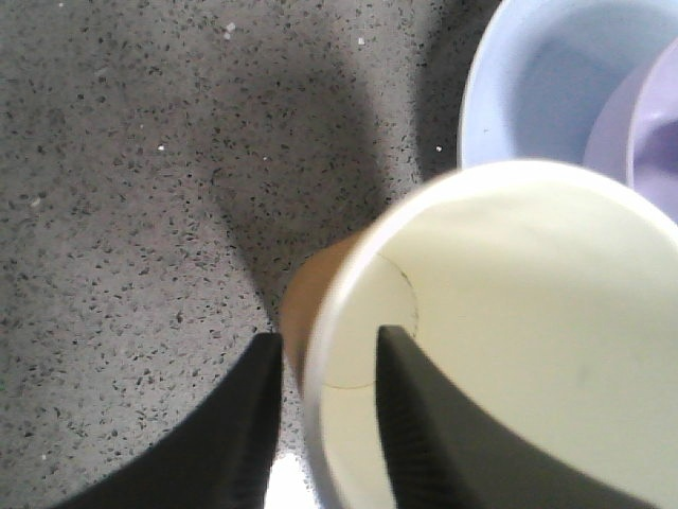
(1) Given the gripper's current pointing direction, how far ahead of the fingertips is the bowl at pixel (643, 154) (cm)? Round it.
Solution: 15cm.
(2) I need to point straight at the cup at pixel (528, 273). How much left/right, how much up/down (cm)? Round it.
Solution: Right 5cm / up 1cm.
(3) what sideways move puts the gripper in line with the bowl at pixel (643, 154) (cm)? Round it.
Solution: Right 15cm.
(4) Does the TCP fall short of the cup at pixel (528, 273) after 4cm along its heading?
Solution: Nope.
